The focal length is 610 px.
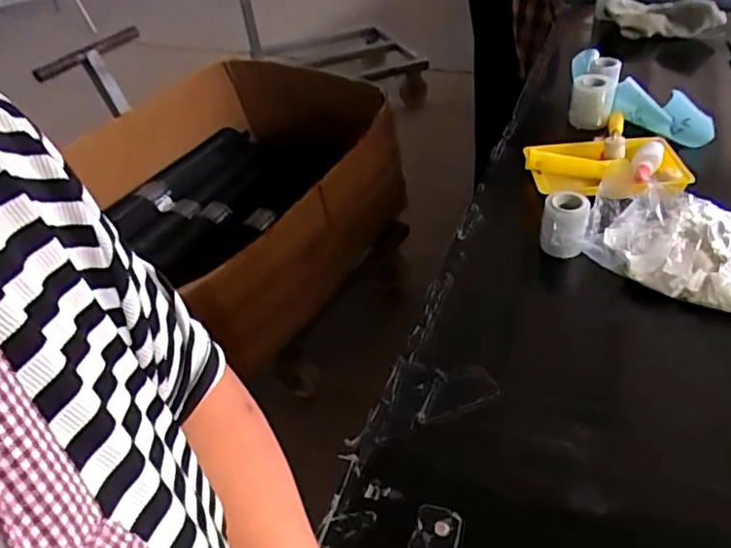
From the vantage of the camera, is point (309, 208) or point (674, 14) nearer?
point (674, 14)

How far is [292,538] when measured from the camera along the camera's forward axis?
0.394m

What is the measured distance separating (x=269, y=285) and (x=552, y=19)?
99.9 cm

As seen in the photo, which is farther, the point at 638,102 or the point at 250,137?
the point at 250,137

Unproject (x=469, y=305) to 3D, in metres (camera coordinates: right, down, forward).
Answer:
(0.140, 0.042, 0.802)

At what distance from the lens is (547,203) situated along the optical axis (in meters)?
0.705

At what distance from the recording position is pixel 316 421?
5.555 feet

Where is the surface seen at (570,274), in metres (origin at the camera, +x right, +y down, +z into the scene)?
(0.251, 0.001, 0.727)

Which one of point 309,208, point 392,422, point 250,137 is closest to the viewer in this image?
point 392,422

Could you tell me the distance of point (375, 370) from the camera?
5.542 ft

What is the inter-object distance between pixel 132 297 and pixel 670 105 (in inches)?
34.70

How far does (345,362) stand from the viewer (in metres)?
1.685

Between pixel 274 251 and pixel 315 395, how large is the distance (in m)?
0.473

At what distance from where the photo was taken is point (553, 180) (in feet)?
2.653

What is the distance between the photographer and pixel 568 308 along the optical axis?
0.748 meters

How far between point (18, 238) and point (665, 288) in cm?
61.5

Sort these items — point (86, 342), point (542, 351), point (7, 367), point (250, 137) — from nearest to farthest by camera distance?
point (7, 367) < point (86, 342) < point (542, 351) < point (250, 137)

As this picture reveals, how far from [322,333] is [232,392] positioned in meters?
1.294

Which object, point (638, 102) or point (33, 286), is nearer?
point (33, 286)

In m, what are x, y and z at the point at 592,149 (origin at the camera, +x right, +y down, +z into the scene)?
(0.322, -0.177, 0.840)

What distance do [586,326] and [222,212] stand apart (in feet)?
3.806

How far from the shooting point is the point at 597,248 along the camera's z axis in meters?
0.677

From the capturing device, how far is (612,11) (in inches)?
47.44
